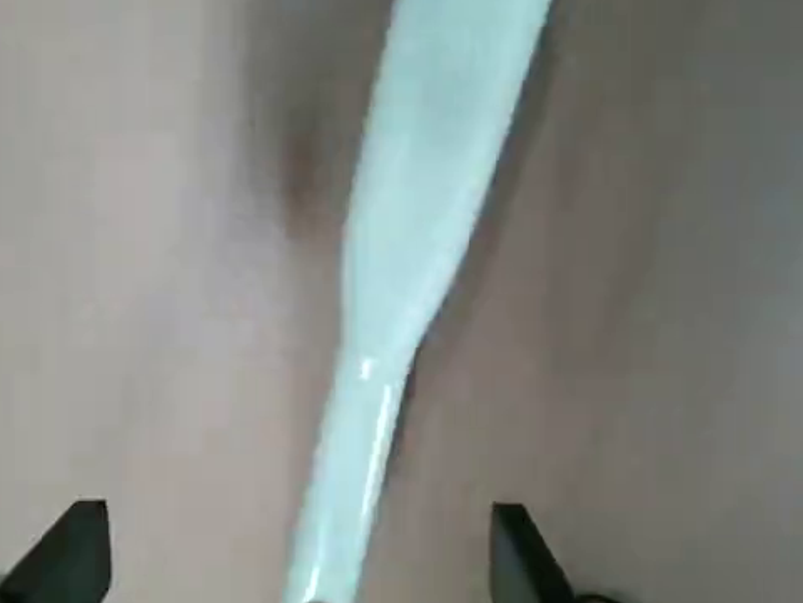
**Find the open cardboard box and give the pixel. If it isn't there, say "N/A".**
N/A

